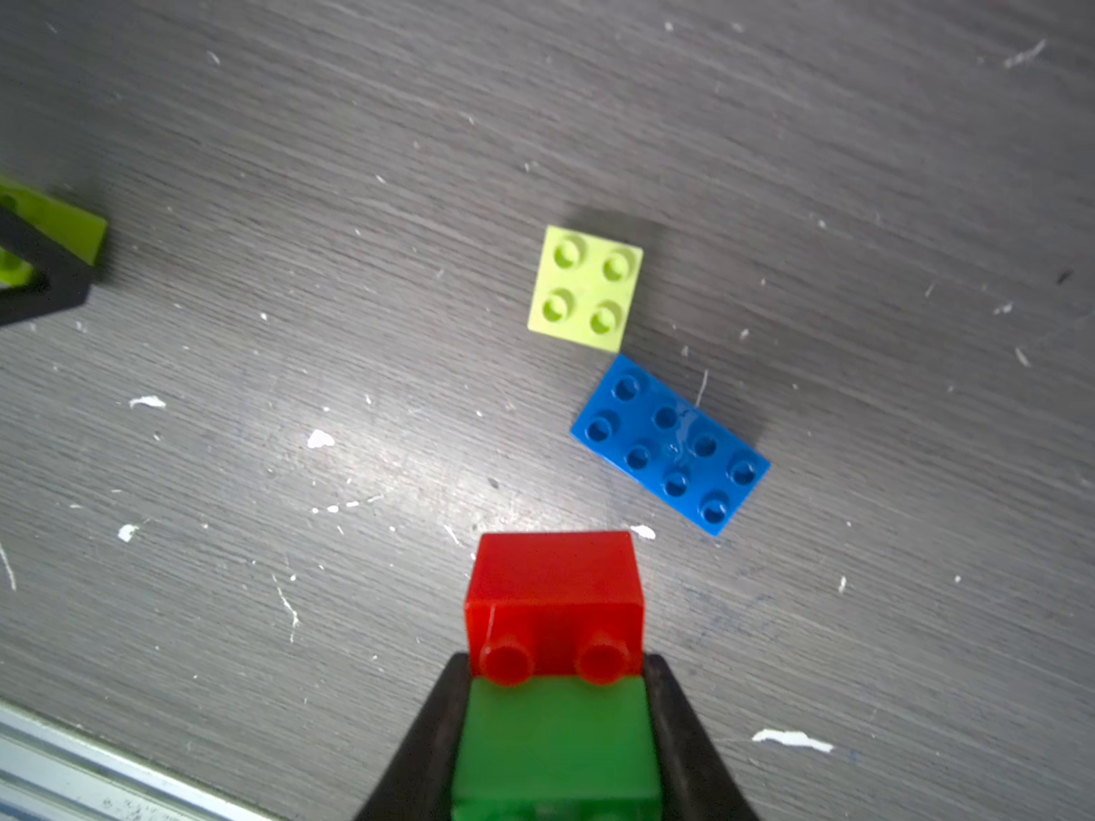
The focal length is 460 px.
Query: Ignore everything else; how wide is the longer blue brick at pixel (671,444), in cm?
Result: 3.1 cm.
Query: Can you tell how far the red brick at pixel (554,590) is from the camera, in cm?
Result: 7.8 cm.
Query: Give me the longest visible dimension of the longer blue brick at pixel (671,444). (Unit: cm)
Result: 6.3 cm.
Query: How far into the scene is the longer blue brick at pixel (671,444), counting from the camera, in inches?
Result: 6.2 in.
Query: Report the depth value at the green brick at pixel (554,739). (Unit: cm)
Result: 7.2 cm.
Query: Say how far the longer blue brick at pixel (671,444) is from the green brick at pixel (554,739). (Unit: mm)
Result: 101 mm.
